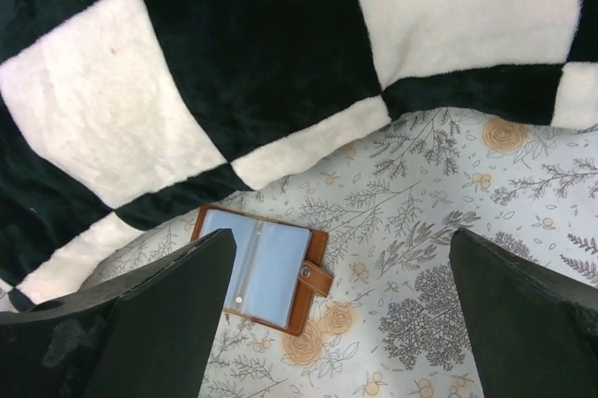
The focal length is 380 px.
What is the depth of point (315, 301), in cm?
37.5
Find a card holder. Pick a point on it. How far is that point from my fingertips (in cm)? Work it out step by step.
Where the fingertips would meet: pixel (340, 238), depth: about 14.9 cm
Card holder: pixel (274, 275), depth: about 37.8 cm
Forward = object depth - fingertip depth = 37.8 - 14.9 = 22.9 cm
Right of the fingertips: about -6.6 cm
Down from the fingertips: about 6.5 cm
Straight-line distance = sqrt(forward^2 + right^2 + down^2) = sqrt(22.9^2 + (-6.6)^2 + 6.5^2) = 24.7 cm
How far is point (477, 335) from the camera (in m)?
0.12
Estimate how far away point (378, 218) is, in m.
0.38
